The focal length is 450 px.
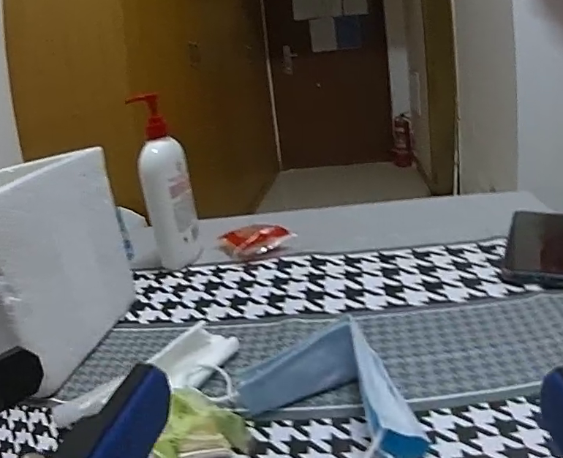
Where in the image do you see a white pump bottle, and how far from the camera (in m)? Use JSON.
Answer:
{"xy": [167, 203], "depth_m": 0.483}

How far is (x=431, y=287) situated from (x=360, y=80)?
12.017 feet

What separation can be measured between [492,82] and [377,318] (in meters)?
1.38

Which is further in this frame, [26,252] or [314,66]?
[314,66]

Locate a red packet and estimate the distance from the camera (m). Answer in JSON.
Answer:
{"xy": [257, 241], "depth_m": 0.499}

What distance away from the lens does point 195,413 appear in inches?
9.33

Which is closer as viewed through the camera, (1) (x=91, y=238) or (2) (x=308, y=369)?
(2) (x=308, y=369)

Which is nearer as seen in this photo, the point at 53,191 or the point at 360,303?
the point at 53,191

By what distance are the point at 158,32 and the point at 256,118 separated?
1683mm

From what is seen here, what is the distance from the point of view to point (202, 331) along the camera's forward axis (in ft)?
1.07

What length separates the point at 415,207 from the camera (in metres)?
0.58

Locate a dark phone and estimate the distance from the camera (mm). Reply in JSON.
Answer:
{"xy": [544, 250], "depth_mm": 384}

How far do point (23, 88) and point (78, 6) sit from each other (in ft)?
1.34

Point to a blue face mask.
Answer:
(346, 374)

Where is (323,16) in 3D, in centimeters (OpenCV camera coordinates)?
(31.2, -185.1, 359.2)

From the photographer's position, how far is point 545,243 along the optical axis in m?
0.40

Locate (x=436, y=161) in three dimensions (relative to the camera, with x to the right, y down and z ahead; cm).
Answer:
(101.6, -45.5, 282.7)

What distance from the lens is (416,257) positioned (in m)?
0.45

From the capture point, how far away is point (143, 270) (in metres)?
0.53

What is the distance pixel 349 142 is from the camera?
3957 millimetres

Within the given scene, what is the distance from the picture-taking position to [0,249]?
274 millimetres
